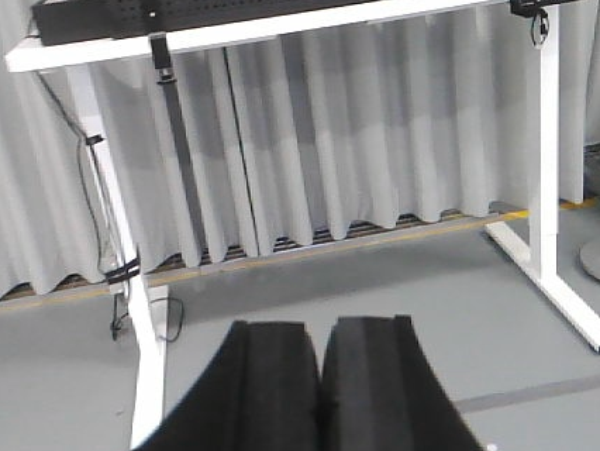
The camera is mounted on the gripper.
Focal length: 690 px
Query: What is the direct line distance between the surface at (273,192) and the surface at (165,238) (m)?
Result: ~0.37 m
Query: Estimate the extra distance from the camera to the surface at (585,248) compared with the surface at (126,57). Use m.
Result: ~0.75 m
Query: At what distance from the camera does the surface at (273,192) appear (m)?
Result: ~2.13 m
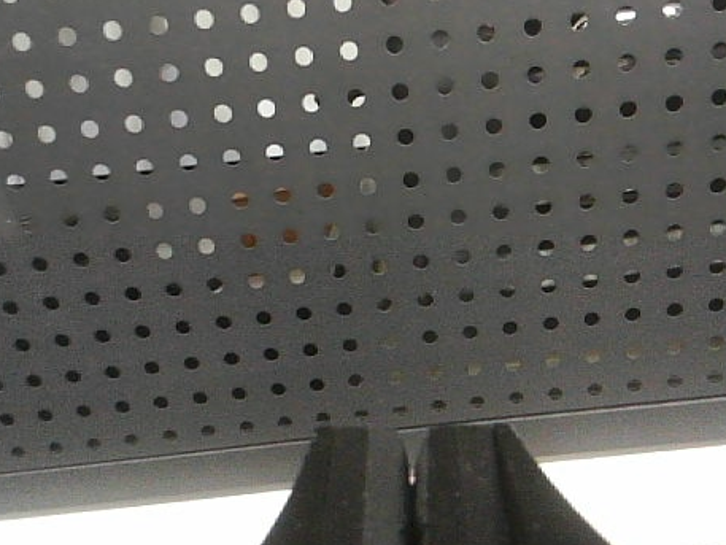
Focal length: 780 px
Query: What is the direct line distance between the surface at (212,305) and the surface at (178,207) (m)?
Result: ~0.04 m
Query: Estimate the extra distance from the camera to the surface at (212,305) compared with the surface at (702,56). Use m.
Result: ~0.04 m
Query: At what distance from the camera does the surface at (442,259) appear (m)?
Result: ~0.30 m
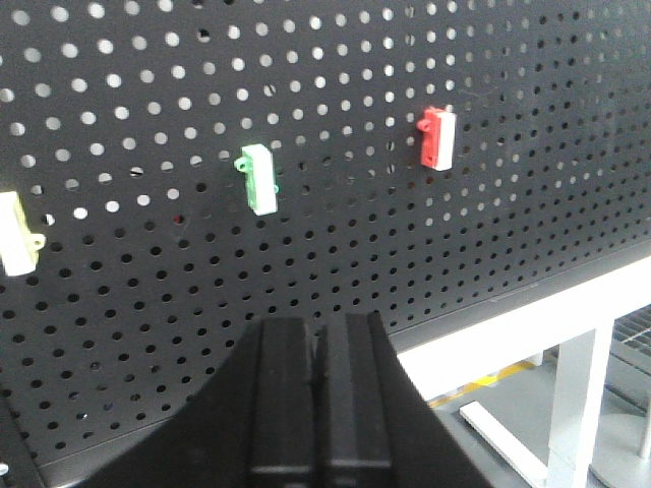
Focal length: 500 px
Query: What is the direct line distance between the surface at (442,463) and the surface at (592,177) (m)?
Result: ~0.43 m
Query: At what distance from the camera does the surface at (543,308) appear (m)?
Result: ~0.45 m
